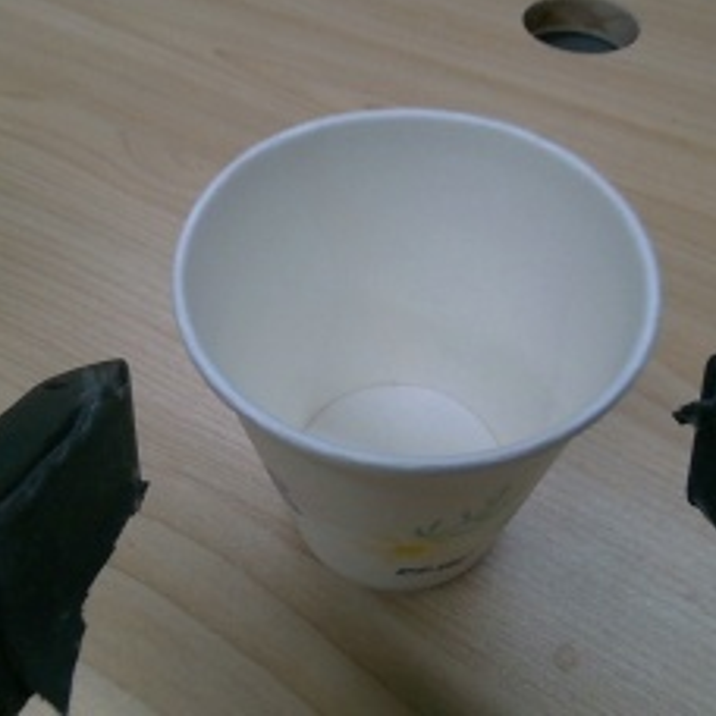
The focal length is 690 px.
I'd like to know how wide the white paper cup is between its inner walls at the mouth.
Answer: 0.066 m
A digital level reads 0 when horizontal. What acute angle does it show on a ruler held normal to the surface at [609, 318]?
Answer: 7°
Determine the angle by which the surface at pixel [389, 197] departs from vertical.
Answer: 9°
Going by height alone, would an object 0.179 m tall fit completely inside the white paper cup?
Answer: No
